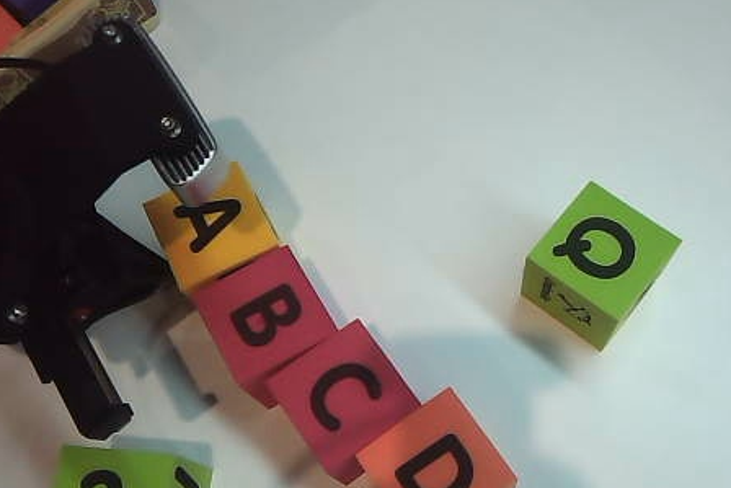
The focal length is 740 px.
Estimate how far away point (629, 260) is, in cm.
33.9
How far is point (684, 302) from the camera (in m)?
0.385
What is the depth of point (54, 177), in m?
0.267
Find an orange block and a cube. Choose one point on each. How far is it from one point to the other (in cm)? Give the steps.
Orange block: pixel (436, 467), depth ≈ 31.5 cm
Cube: pixel (594, 263), depth ≈ 33.9 cm
Gap in the image plane ≈ 11.5 cm
Depth gap = 33.9 - 31.5 = 2.4 cm
Distance = sqrt(gap in the image plane^2 + depth gap^2) = sqrt(11.5^2 + 2.4^2) = 11.7 cm
